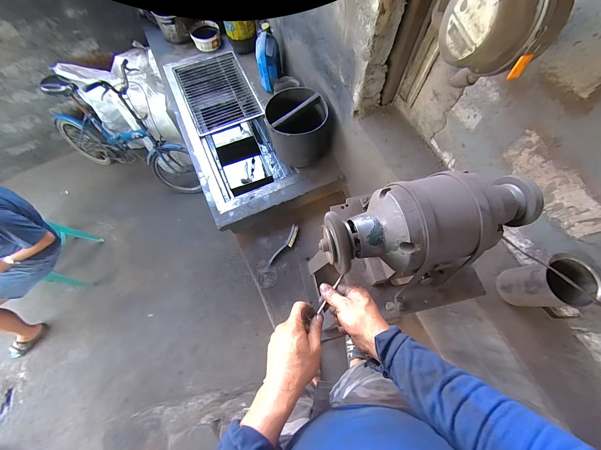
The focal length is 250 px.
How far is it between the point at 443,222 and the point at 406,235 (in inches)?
2.37

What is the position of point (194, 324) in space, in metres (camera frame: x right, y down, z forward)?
(-0.859, 0.808, 2.058)

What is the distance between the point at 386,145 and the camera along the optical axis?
1015mm

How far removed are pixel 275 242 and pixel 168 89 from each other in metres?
1.254

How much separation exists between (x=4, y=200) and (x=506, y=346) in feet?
8.126

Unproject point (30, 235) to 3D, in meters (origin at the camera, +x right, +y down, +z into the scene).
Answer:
(-1.594, 0.063, 1.496)

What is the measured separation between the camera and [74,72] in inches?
78.89

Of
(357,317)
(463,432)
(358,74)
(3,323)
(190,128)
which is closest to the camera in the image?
(463,432)

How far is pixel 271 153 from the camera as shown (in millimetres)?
1762

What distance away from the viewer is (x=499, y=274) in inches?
32.10

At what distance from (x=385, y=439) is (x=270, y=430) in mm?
141

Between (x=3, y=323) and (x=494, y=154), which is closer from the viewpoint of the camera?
(x=494, y=154)

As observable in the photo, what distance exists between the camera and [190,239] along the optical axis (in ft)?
7.433

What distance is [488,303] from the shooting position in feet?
2.646

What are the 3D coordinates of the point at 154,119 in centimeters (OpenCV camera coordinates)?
(-111.9, -80.9, 193.3)

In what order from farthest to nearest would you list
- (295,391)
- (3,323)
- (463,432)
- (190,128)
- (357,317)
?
1. (3,323)
2. (190,128)
3. (357,317)
4. (295,391)
5. (463,432)

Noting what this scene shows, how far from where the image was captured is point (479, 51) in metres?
0.463

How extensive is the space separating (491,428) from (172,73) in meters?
2.188

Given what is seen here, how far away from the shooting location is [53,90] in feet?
6.342

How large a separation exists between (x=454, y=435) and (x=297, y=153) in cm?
127.8

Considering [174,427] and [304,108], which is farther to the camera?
[174,427]

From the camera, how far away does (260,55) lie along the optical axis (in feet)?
4.750

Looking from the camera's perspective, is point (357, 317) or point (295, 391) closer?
point (295, 391)
